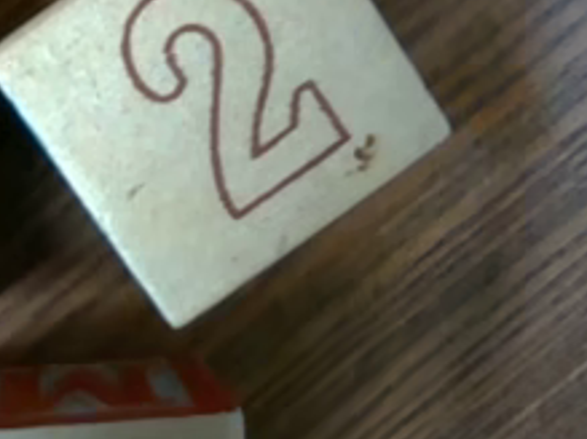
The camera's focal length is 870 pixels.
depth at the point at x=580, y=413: 4.7 in
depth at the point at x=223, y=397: 3.5 in
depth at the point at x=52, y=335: 4.0 in
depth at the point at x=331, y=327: 4.4 in
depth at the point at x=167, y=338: 4.2 in
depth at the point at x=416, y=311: 4.5 in
